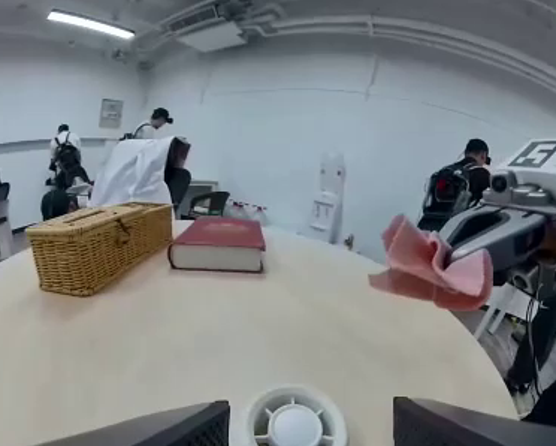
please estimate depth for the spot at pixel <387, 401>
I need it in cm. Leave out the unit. 15.4
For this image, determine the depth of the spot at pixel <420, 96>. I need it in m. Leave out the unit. 2.323
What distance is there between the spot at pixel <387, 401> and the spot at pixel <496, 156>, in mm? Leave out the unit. 3097
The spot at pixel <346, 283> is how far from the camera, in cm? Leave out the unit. 43.2
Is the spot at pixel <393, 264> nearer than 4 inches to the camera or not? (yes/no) no
